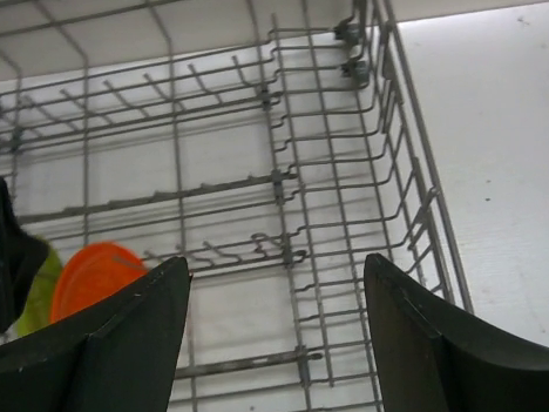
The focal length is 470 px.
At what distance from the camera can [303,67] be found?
0.564m

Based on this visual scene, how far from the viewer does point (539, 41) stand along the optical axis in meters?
0.541

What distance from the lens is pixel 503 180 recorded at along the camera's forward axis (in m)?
0.499

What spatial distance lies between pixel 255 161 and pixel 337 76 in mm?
143

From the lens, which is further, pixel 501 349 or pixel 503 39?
pixel 503 39

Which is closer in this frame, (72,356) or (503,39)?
(72,356)

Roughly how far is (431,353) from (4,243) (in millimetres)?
268

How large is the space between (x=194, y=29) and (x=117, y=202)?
221 millimetres

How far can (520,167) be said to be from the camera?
501 millimetres

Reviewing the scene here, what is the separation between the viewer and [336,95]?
54.7 cm

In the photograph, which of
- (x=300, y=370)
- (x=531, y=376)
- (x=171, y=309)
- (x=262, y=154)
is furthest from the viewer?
(x=262, y=154)

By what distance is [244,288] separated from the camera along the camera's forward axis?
498mm

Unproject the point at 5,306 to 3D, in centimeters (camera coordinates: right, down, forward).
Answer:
(-16.2, 6.1, 28.2)

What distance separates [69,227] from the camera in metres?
0.542

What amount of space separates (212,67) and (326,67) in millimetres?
142

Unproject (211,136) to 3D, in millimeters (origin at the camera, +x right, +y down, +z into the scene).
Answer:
(-74, -82, 553)

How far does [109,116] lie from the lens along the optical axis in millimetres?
580

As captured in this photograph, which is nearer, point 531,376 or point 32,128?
point 531,376

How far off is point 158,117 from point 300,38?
7.89 inches

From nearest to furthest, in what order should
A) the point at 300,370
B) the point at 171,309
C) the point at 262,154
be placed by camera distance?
the point at 171,309, the point at 300,370, the point at 262,154

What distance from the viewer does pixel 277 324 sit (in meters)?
0.485

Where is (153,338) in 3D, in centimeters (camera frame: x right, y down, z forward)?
(-2.9, 3.2, 11.1)

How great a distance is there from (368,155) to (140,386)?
1.478 feet
